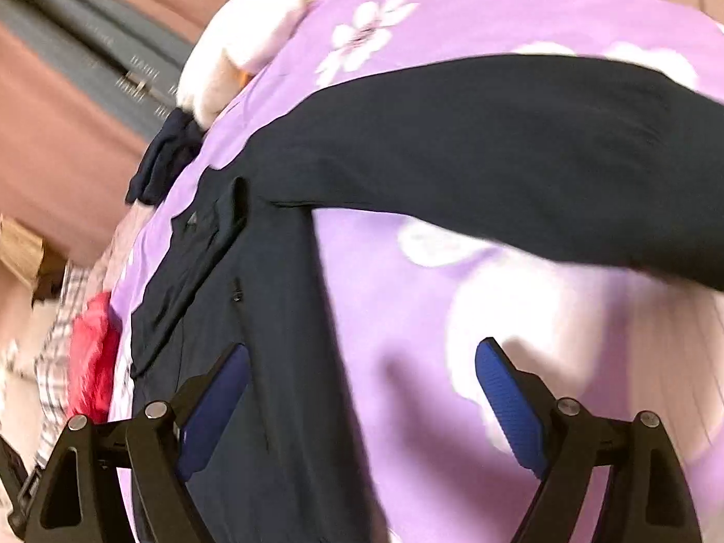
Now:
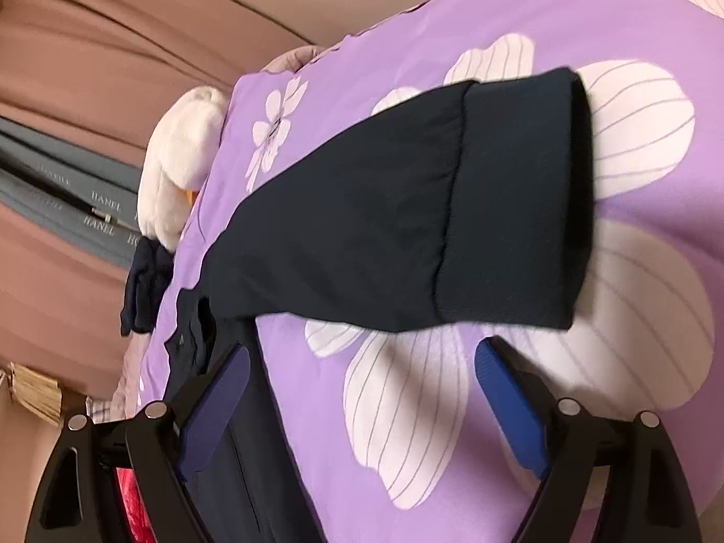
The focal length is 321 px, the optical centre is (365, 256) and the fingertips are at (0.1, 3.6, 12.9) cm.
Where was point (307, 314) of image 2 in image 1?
[421, 217]
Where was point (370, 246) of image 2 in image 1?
[539, 165]
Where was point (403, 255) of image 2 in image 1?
[597, 187]
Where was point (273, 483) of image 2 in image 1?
[313, 405]
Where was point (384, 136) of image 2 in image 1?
[549, 77]
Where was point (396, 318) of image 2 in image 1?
[569, 246]
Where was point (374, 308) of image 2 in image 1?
[539, 229]
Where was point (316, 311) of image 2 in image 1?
[435, 217]
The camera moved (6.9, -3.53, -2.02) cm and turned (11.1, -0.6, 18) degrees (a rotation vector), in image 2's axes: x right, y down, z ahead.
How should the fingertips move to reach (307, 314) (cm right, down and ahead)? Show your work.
Match in image 1: (421, 217)
Lens distortion: small
Without the rotation = (421, 217) rotated by (-11.1, 0.6, -18) degrees = (419, 263)
Parallax in x = 419 - 307 = 112 px
Pixels from centre = 419 - 365 = 54 px
Depth = (focal length × move right - pixels from centre × move ahead) / parallax = (321 × 6.9 - 54 × (-2.02)) / 112 = (2214.9 - (-109.08)) / 112 = 2323.98 / 112 = 20.7 cm
Right of the camera = (x - centre x) × depth / focal length = (307 - 365) × 20.7 / 321 = -3.7 cm
Down from the camera = (y - centre y) × depth / focal length = (314 - 256) × 20.7 / 321 = 3.7 cm
From the fingertips = (right, down, depth) - fingertips = (-3.7, 3.7, 20.7) - (0.1, 3.6, 12.9) = (-3.8, 0.1, 7.8) cm
Between the fingers? no
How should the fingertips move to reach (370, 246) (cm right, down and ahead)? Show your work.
Match in image 1: (539, 165)
Lens distortion: too large to triangulate
Depth ≈ 16.1 cm
Right of the camera = (x - centre x) × depth / focal length = (370 - 365) × 16.1 / 321 = 0.3 cm
Down from the camera = (y - centre y) × depth / focal length = (246 - 256) × 16.1 / 321 = -0.5 cm
From the fingertips = (right, down, depth) - fingertips = (0.3, -0.5, 16.1) - (0.1, 3.6, 12.9) = (0.2, -4.1, 3.2) cm
Between the fingers? no
